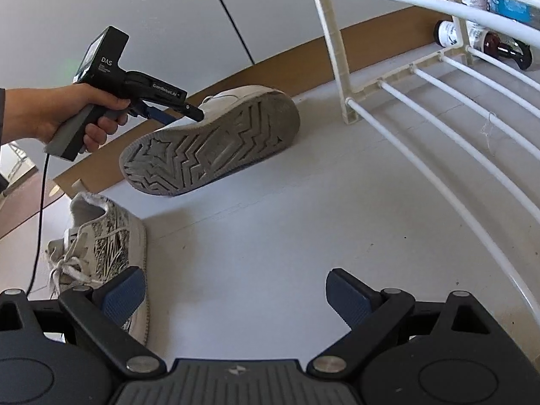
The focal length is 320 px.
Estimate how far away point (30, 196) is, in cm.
93.6
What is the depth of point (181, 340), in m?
0.31
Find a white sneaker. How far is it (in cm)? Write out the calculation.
Position in the image: (247, 124)
Edges: (124, 176), (293, 103)
Size in pixels = √((293 − 124)² + (176 − 103)²) = 184 px
Real size ≈ 27.3 cm
Distance from the camera = focal length × real size ÷ size in pixels = 320 × 27.3 ÷ 184 = 47.5 cm
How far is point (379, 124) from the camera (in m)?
0.35
